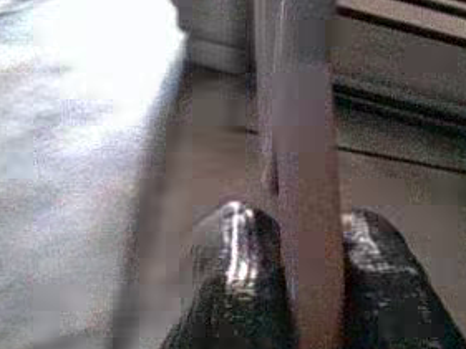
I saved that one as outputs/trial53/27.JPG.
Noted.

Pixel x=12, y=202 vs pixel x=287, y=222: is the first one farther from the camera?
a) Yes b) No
a
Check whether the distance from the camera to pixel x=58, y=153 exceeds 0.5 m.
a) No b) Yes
b
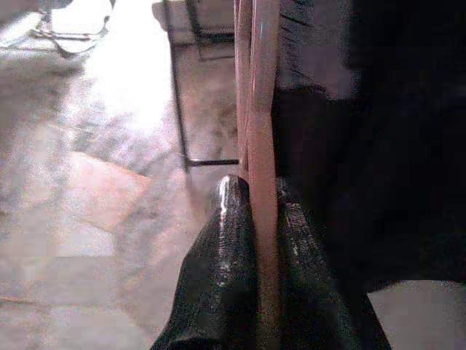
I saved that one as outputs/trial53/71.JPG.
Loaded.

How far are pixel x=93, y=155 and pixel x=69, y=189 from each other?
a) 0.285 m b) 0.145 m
b
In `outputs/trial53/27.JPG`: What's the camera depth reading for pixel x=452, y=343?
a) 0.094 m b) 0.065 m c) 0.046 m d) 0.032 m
b
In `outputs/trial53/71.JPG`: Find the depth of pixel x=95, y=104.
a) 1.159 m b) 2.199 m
a
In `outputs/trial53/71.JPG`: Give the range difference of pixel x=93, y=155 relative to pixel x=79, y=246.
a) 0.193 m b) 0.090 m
a
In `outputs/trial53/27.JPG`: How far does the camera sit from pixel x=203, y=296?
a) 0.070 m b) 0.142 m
a
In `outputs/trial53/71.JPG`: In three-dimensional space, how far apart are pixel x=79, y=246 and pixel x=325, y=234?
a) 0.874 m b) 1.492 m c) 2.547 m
a
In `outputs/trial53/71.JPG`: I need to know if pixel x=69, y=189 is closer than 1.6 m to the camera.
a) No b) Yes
b
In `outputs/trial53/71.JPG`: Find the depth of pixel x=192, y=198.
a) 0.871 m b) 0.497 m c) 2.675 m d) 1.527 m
a
